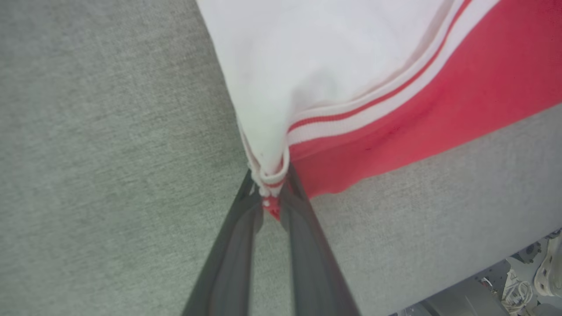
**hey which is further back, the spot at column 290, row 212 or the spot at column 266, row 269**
The spot at column 266, row 269.

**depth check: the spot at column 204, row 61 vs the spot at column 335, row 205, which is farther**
The spot at column 335, row 205.

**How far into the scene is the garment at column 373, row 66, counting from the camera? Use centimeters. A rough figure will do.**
10cm.

